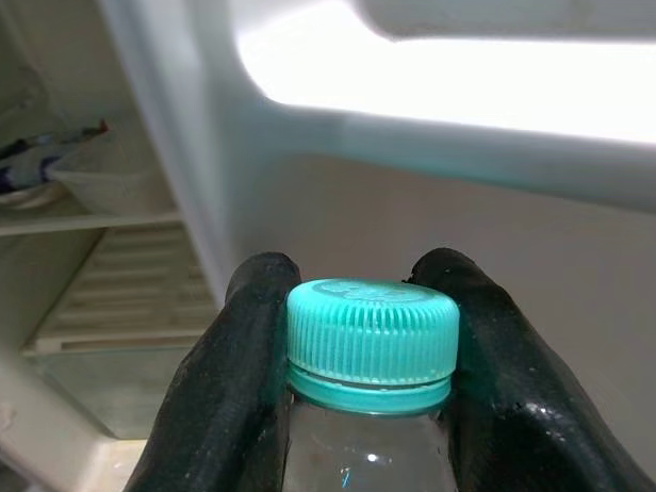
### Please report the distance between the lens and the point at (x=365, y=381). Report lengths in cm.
6.3 cm

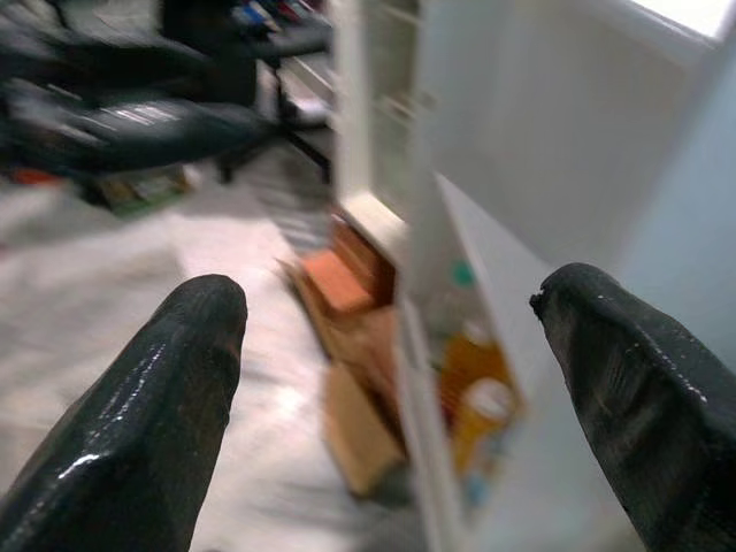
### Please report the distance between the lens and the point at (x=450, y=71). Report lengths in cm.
44.0 cm

